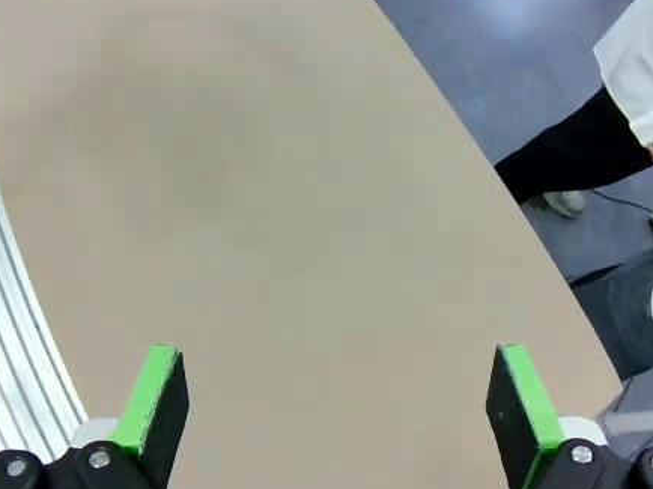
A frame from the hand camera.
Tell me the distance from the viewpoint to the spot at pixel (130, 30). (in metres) Approx. 0.686 m.
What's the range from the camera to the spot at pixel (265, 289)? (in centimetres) Approx. 61.3 cm.
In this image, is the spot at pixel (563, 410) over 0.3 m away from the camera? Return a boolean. True
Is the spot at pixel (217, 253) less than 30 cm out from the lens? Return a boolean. False
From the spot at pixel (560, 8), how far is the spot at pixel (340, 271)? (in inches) Approx. 85.1 in.
